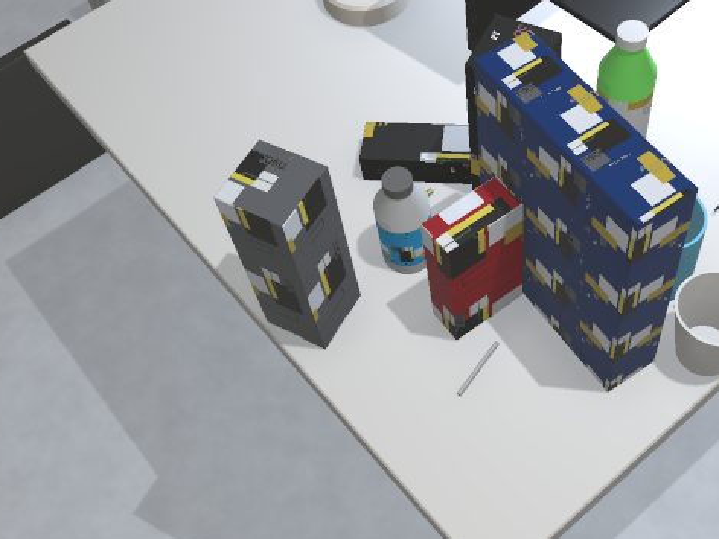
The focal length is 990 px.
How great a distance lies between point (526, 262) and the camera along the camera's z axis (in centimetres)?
94.5

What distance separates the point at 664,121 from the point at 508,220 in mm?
333

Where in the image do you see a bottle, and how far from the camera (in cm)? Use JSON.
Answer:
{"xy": [401, 221], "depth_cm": 95.6}

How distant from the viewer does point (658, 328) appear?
881 millimetres

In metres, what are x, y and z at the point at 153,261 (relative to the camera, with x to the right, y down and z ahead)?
(-0.442, -0.019, 2.151)

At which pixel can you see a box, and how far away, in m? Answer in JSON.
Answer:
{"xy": [474, 256], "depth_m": 0.882}

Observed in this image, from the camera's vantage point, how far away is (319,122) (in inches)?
45.64

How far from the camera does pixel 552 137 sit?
74.7cm

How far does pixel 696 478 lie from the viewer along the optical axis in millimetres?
1744

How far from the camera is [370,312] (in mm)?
1015

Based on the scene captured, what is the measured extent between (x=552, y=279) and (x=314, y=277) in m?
0.219

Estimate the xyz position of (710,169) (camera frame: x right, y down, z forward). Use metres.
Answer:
(0.381, -0.108, 1.052)

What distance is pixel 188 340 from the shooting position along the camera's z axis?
203.6cm

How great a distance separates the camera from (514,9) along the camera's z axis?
1.091m

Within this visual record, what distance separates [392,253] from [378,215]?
0.057m
